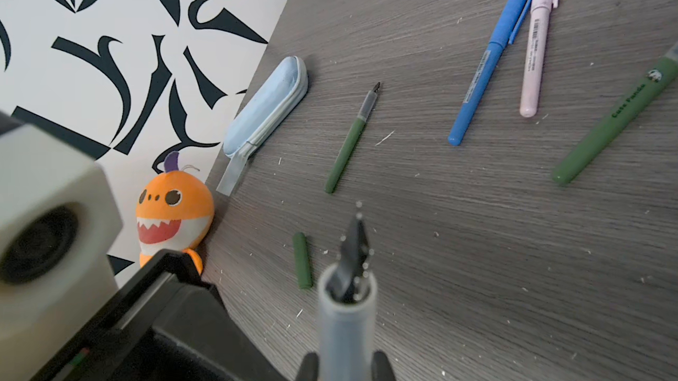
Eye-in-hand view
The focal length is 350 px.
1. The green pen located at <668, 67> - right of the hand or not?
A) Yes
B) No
A
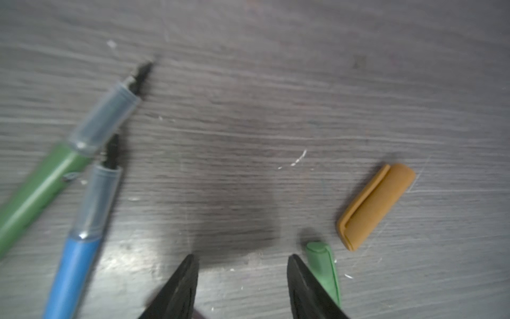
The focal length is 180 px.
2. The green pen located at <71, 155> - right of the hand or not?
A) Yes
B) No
B
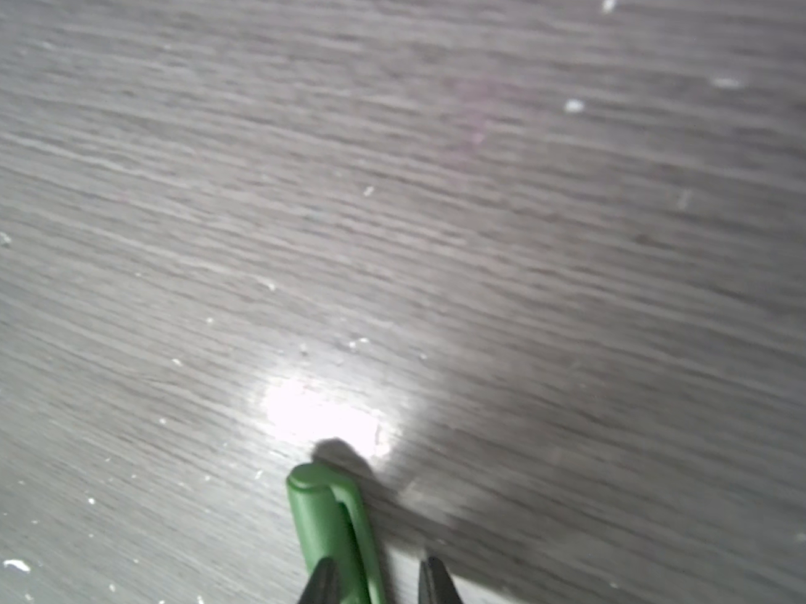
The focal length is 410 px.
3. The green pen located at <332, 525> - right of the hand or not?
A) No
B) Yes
A
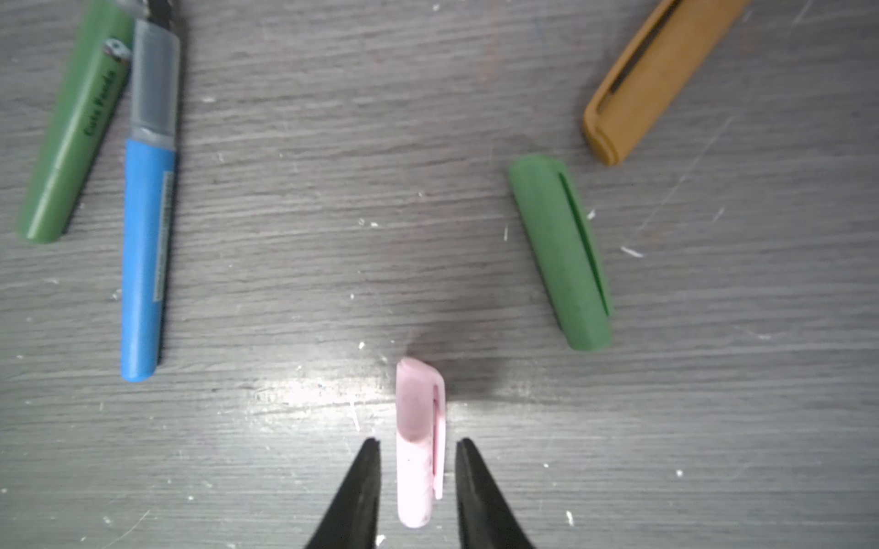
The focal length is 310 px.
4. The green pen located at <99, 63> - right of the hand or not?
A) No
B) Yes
A
